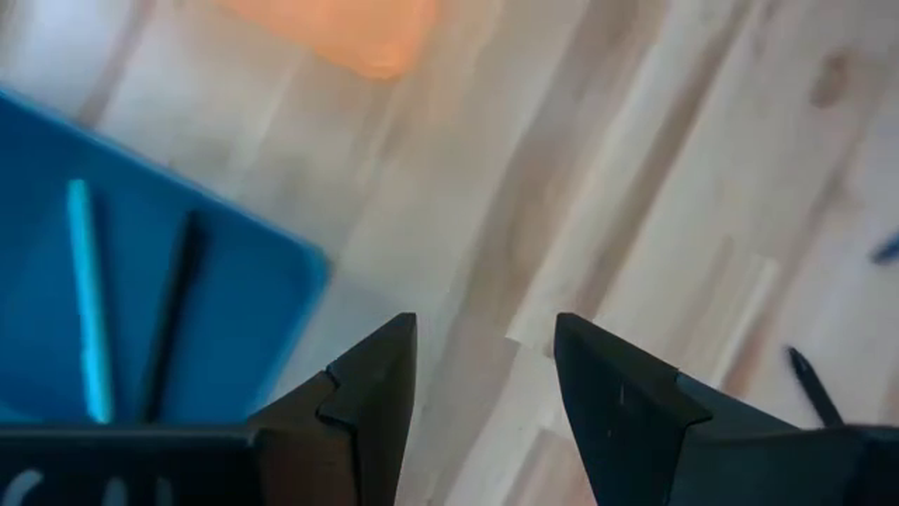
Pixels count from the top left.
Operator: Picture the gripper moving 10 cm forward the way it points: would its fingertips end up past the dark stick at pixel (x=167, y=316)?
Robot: No.
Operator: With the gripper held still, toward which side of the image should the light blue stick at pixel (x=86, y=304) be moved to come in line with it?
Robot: Right.
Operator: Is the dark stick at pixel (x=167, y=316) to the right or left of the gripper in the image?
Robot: Left.
